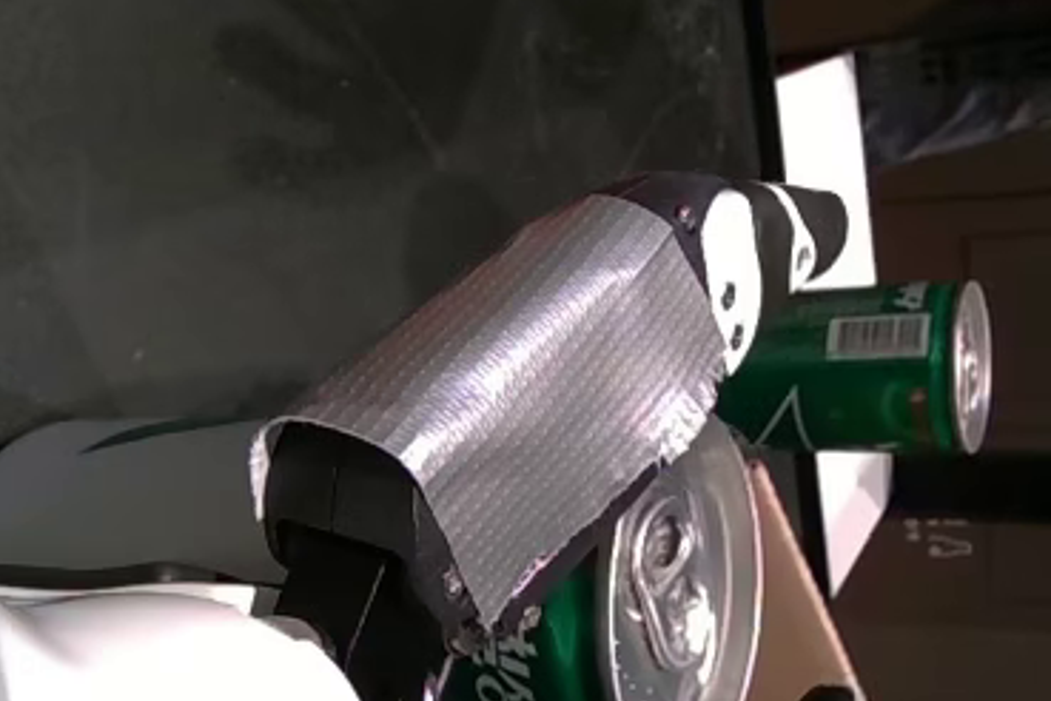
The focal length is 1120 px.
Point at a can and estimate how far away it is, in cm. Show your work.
Pixel: (867, 366)
Edges: (854, 292), (854, 448)
Size in the image = 448 − 292 = 156 px
Real size ≈ 4.7 cm
Distance = focal length × real size / size in the image = 1120 × 4.7 / 156 = 33.7 cm
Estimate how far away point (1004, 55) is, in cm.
63.7
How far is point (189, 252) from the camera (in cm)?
23.4
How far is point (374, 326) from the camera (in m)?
0.288
